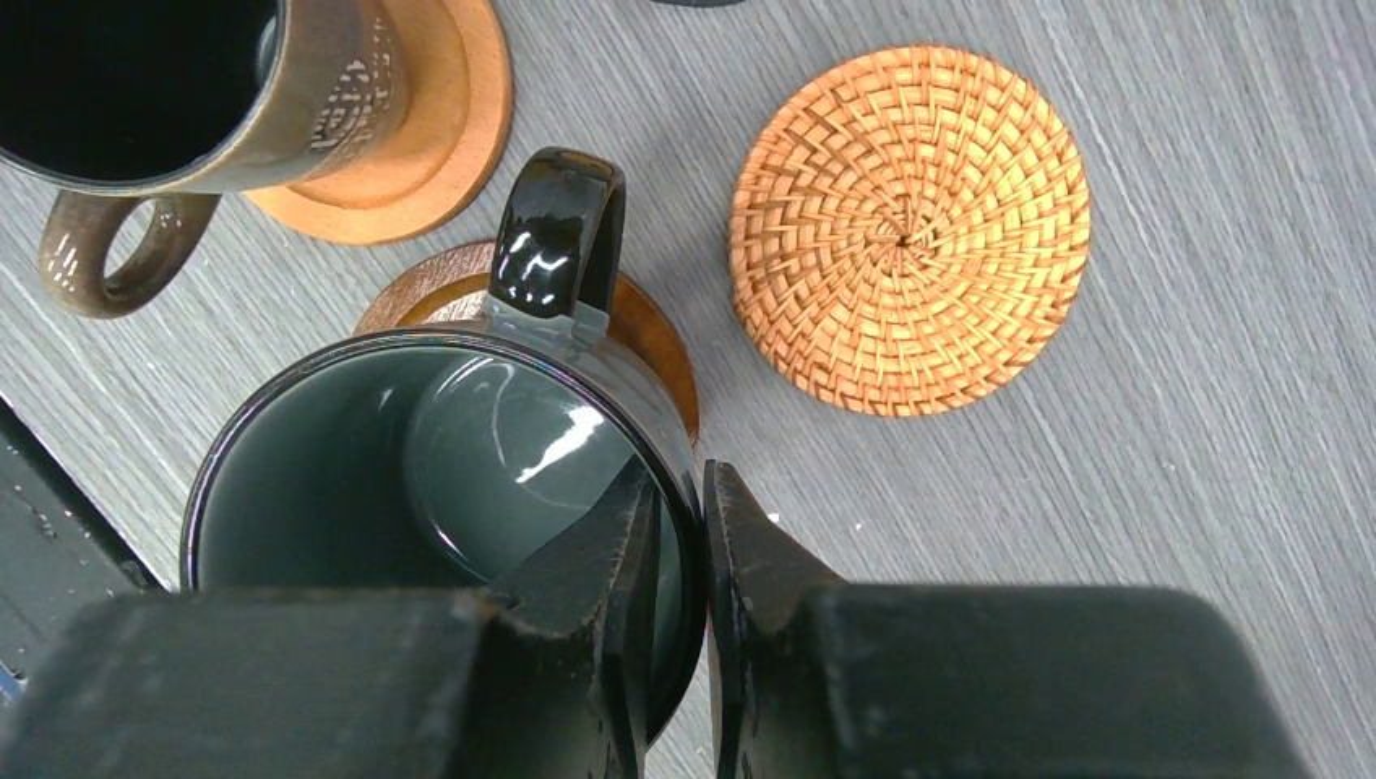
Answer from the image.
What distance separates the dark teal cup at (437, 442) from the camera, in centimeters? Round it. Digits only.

16

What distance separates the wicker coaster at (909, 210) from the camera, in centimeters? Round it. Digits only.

20

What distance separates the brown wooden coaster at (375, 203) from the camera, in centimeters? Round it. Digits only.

20

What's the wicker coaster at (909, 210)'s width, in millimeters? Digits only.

106

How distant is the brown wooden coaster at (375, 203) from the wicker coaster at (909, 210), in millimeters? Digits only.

154

